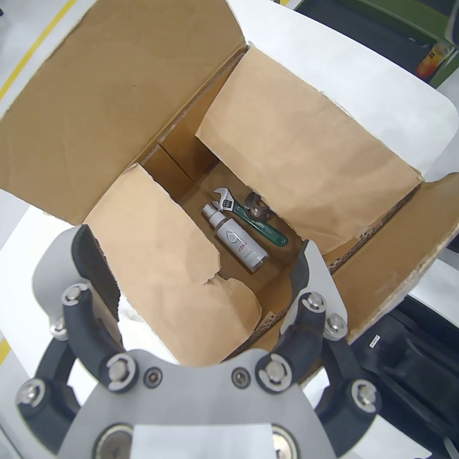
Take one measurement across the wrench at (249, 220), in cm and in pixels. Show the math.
True span ≈ 13.6 cm
Opposite edges: (220, 197), (281, 246)
Apparent span = √((281 − 220)² + (246 − 197)²) = 78 px
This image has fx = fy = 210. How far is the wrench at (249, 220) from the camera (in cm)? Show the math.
Distance from the camera = focal length × true span / apparent span = 210 × 13.6 / 78 = 36.6 cm
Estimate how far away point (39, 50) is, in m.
1.425
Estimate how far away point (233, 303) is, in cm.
21.0
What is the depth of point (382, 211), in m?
0.189
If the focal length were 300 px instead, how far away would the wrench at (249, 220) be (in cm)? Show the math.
Distance from the camera = focal length × true span / apparent span = 300 × 13.6 / 78 = 52.3 cm
